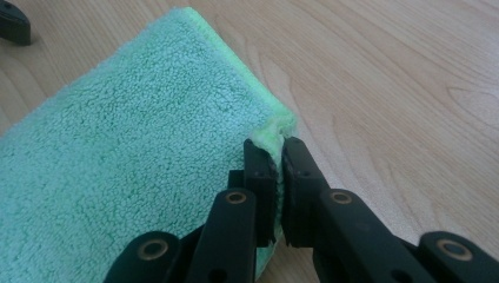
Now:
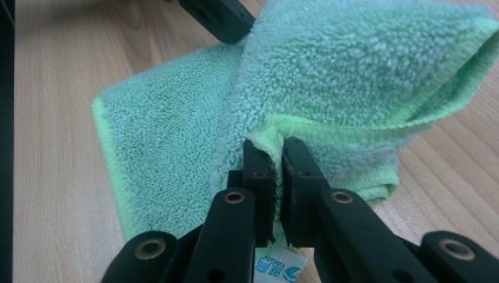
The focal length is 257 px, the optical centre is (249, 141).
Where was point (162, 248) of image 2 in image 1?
on the gripper
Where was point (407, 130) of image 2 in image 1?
moved
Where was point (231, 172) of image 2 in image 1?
on the gripper
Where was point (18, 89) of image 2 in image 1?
out of view
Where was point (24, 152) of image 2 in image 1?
out of view
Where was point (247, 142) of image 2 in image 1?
moved
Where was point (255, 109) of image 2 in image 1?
moved
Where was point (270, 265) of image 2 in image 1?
out of view
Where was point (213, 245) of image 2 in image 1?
on the gripper
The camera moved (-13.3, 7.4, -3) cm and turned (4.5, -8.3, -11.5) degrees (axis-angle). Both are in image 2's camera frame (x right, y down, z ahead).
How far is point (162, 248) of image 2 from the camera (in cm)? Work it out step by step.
Same point in image 1: it moves with the camera, so can't triangulate
Depth by eye ≈ 5.6 cm
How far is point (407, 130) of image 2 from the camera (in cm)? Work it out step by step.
Same point in image 1: it moved, so can't triangulate
Depth by eye ≈ 8.5 cm
